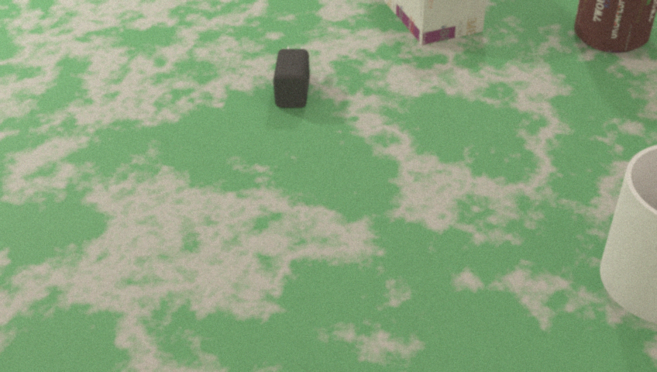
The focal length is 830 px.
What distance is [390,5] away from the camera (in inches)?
33.94

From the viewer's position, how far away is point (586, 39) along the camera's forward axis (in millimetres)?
790

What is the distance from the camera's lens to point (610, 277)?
1.840 feet

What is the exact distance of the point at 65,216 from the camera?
64.0 cm

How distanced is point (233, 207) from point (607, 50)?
1.289 feet

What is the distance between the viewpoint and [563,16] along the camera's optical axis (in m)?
0.842

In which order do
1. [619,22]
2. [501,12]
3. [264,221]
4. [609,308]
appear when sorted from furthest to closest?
[501,12] > [619,22] > [264,221] > [609,308]

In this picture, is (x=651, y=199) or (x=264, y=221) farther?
(x=264, y=221)

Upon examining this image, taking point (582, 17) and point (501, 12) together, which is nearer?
point (582, 17)

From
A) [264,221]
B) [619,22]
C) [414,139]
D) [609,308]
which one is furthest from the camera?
[619,22]

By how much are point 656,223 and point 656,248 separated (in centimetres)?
1.9

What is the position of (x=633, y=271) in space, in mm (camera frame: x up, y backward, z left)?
(-55, -535, -196)

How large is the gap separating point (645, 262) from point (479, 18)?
1.189ft

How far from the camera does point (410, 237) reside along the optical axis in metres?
0.613

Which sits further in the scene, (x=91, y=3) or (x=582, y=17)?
(x=91, y=3)

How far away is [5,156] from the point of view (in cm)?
69.8

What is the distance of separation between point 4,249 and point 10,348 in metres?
0.097

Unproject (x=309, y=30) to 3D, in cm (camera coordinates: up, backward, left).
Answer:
(15.6, -83.6, 1.9)

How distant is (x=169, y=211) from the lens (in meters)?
0.641

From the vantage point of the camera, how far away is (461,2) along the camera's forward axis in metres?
0.793

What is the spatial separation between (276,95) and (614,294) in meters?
0.328

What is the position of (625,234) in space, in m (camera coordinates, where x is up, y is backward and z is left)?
(-0.031, -0.530, -0.189)
